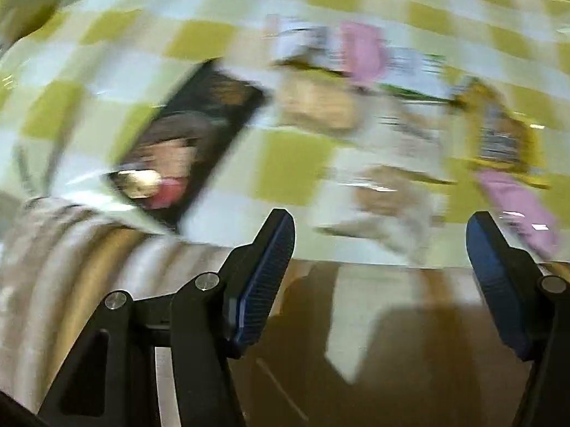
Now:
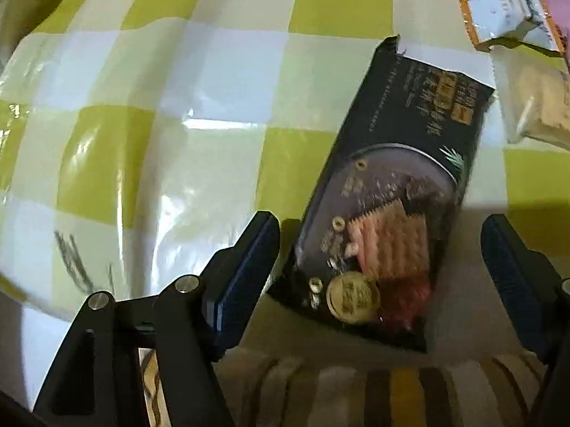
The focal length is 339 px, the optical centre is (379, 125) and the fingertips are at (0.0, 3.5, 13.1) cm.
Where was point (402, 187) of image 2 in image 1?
[180, 133]
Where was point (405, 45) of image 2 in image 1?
[225, 65]
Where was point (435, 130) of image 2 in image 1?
[208, 108]
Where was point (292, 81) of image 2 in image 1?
[156, 82]
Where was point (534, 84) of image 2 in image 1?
[297, 89]
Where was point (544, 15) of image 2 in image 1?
[341, 48]
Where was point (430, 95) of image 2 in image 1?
[213, 90]
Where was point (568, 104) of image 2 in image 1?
[321, 101]
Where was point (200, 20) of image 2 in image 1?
[120, 45]
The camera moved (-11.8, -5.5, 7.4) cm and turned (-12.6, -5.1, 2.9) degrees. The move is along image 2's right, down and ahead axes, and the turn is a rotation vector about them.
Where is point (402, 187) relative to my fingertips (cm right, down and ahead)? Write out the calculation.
In image 1: (180, 133)
Lens distortion: too large to triangulate
Estimated depth ≈ 12.4 cm
Right of the camera = (x - centre x) × depth / focal length = (402 - 379) × 12.4 / 339 = 0.8 cm
Down from the camera = (y - centre y) × depth / focal length = (187 - 125) × 12.4 / 339 = 2.3 cm
From the fingertips = (right, down, depth) - fingertips = (0.8, 2.3, 12.4) - (0.0, 3.5, 13.1) = (0.8, -1.2, -0.7) cm
Between the fingers? maybe
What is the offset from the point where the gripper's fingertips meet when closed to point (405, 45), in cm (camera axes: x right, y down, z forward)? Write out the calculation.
In image 1: (225, 65)
Lens distortion: too large to triangulate
Estimated depth ≈ 17.0 cm
Right of the camera = (x - centre x) × depth / focal length = (405 - 379) × 17.0 / 339 = 1.3 cm
Down from the camera = (y - centre y) × depth / focal length = (45 - 125) × 17.0 / 339 = -4.0 cm
From the fingertips = (right, down, depth) - fingertips = (1.3, -4.0, 17.0) - (0.0, 3.5, 13.1) = (1.3, -7.5, 3.9) cm
Between the fingers? no
